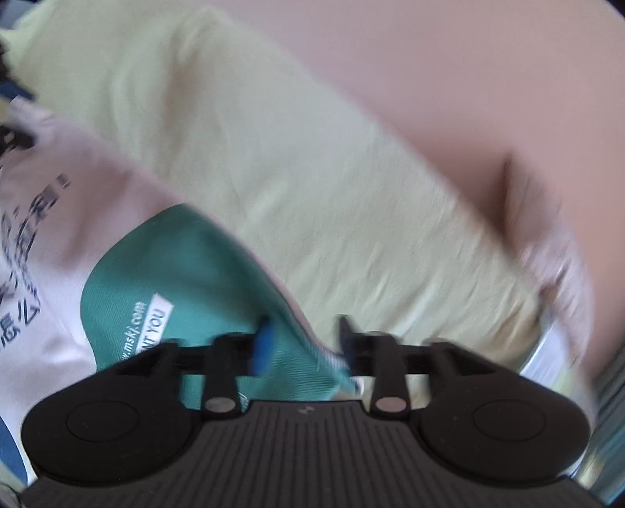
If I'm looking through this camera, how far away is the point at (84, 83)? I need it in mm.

Estimated at 435 mm.

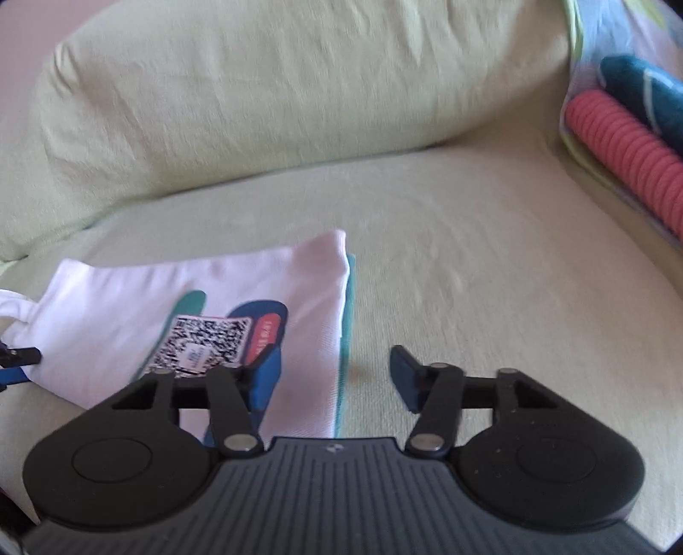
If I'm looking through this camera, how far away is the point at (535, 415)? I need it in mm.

Estimated at 59 mm.

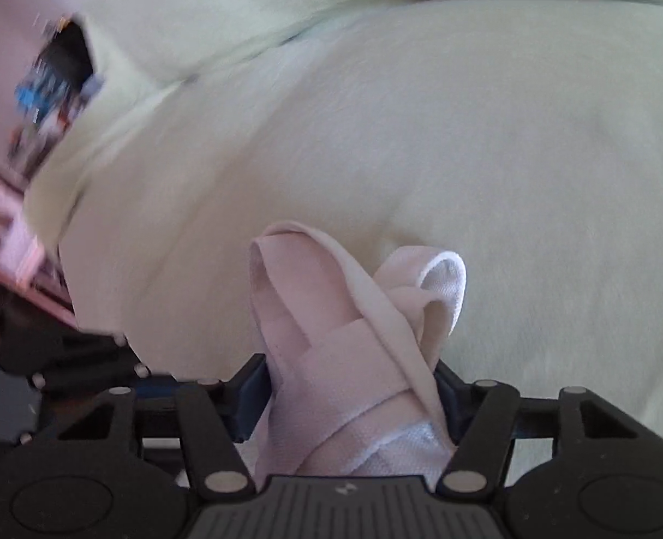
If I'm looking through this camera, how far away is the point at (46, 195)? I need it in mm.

Estimated at 1006 mm.

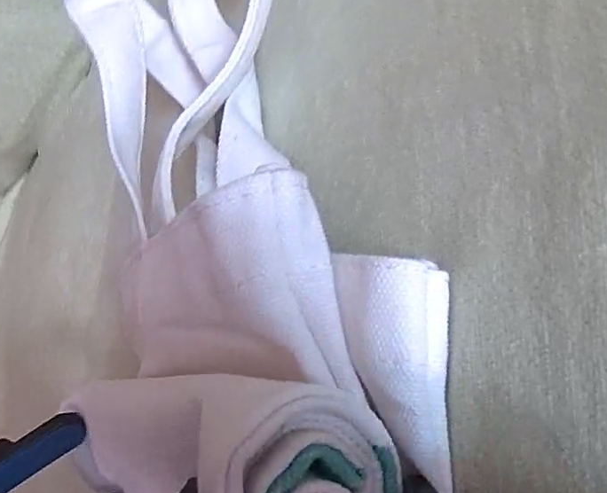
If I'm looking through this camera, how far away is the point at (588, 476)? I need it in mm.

Estimated at 126 mm.

